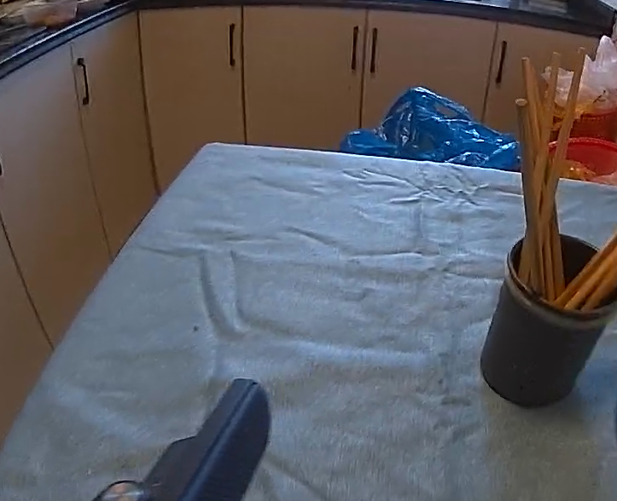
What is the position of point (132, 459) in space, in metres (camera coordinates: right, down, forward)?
(-0.122, 0.133, 0.313)

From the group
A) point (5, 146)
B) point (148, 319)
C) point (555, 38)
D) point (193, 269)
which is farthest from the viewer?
point (555, 38)

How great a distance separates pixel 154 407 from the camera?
34.8 centimetres

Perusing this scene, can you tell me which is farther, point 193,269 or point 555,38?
point 555,38

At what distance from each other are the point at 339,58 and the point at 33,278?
1.017m

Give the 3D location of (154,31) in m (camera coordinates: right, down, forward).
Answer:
(-0.513, -0.660, 1.492)

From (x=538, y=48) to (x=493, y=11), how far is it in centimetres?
17.2

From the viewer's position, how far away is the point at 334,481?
30.1 cm

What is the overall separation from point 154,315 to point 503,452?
28.7cm

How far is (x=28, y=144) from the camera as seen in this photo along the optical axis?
43.04 inches

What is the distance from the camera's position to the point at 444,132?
914mm

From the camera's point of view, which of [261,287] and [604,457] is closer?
[604,457]

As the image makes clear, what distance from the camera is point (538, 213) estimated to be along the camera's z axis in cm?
31.7

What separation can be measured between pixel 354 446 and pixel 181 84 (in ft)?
4.867

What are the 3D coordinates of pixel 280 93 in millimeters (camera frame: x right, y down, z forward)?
(-98, -469, 1539)

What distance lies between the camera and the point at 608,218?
0.531m

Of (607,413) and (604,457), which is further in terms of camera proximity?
(607,413)

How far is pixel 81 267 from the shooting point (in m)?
1.404

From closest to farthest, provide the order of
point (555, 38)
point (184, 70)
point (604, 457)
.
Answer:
point (604, 457), point (555, 38), point (184, 70)

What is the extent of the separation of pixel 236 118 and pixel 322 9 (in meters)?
0.437

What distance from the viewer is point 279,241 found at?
1.656ft

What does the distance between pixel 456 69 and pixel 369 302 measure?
1.169 metres

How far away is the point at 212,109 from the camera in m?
1.615
